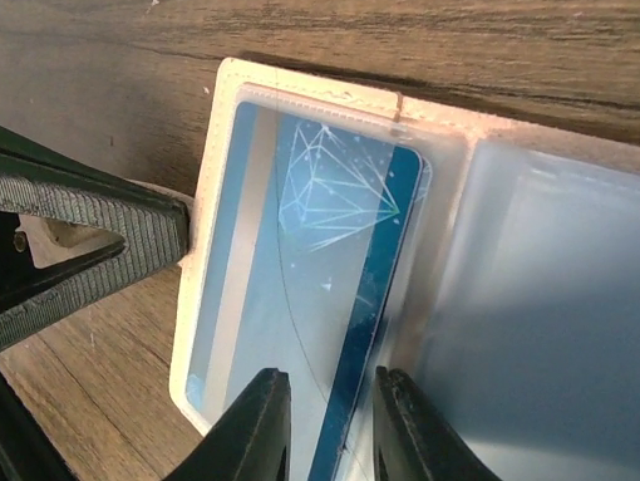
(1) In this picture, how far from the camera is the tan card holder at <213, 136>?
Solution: Around 5.1 inches.
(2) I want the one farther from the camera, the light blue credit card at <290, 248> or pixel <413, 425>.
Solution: The light blue credit card at <290, 248>.
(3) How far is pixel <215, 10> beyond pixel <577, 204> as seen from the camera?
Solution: Around 2.4 inches.
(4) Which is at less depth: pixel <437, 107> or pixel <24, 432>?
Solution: Pixel <437, 107>.
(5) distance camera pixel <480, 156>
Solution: Around 3.3 inches.
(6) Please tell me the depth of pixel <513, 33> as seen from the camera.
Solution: Around 3.2 inches.
